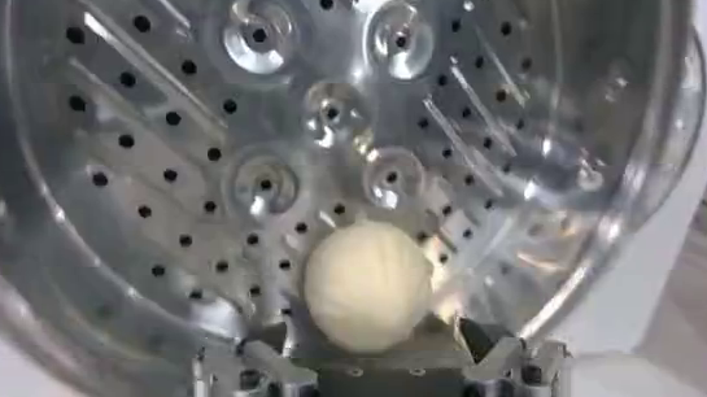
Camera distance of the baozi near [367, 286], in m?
Close to 0.217 meters.
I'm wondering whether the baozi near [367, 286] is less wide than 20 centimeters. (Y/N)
Y
